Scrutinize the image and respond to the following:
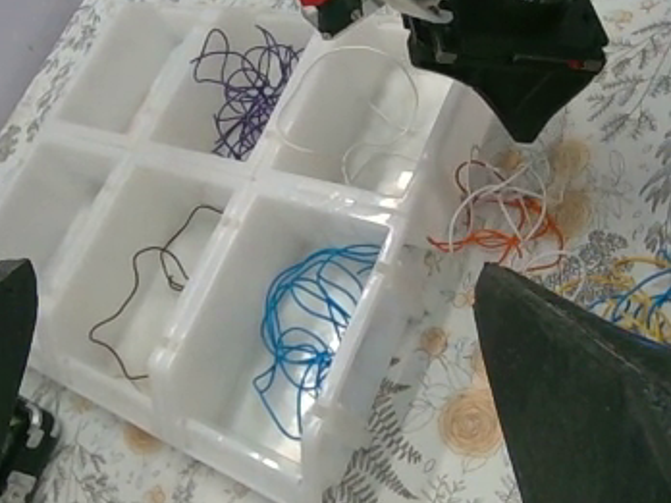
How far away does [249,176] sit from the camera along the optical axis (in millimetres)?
515

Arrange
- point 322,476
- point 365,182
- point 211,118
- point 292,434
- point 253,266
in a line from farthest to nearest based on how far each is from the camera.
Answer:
point 211,118 → point 365,182 → point 253,266 → point 292,434 → point 322,476

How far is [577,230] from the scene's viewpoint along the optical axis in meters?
0.50

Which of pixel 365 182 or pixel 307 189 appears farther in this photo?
pixel 365 182

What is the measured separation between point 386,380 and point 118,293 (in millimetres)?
223

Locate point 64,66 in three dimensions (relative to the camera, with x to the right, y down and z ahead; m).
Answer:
(-0.298, -0.204, 0.797)

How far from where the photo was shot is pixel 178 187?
567 mm

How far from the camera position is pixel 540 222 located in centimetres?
50.7

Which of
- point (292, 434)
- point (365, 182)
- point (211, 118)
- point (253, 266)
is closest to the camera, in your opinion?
point (292, 434)

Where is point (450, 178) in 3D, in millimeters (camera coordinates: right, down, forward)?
(75, -49, 507)

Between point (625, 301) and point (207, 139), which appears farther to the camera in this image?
point (207, 139)

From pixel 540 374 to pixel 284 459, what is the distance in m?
0.37

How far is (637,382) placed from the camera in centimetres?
9.2

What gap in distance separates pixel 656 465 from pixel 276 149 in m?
0.45

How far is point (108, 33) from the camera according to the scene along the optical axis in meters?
0.66

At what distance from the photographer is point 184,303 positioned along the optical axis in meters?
0.49

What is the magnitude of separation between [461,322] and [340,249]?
3.75 inches

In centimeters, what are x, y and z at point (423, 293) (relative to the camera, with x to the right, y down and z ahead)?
(5.8, 2.7, 51.9)

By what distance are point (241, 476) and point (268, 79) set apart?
325mm

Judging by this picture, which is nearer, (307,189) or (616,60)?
(307,189)

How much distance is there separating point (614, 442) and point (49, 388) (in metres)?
0.58

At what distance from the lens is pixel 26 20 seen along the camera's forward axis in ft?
2.65

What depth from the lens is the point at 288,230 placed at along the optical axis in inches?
20.99
